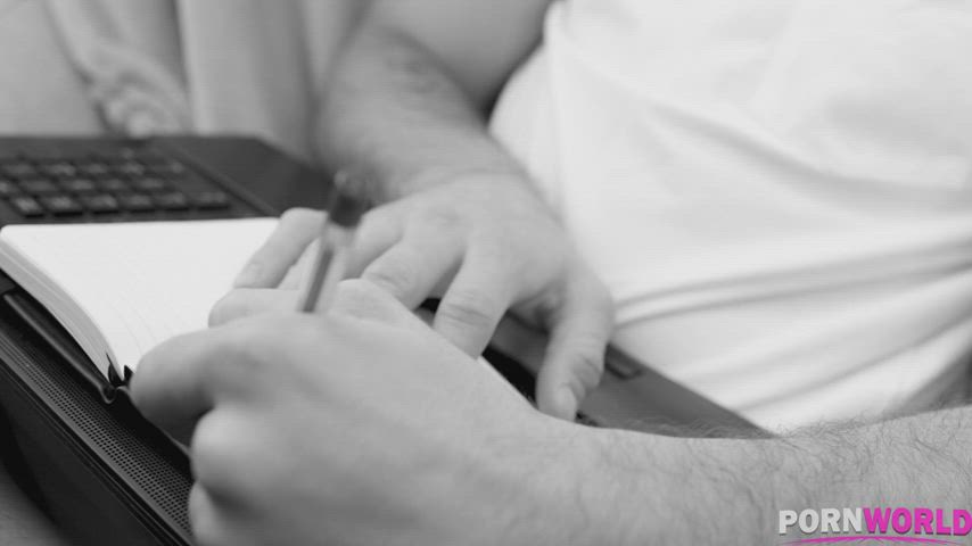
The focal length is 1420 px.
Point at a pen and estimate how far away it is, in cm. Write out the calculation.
Location: (336, 239)
Edge pixels: (312, 312), (357, 171)
Size in pixels = √((357 - 312)² + (312 - 171)²) = 148 px
Actual size ≈ 5.5 cm
Depth = focal length × actual size / size in pixels = 1420 × 5.5 / 148 = 52.8 cm
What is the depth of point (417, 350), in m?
0.557
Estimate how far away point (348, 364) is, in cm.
54.1
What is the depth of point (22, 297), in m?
0.699
